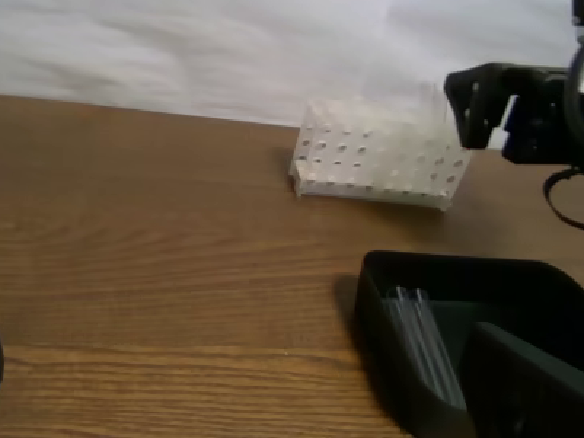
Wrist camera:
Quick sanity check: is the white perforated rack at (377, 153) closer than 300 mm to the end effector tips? No
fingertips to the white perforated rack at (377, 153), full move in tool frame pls Right by 132 mm, down by 124 mm, forward by 389 mm
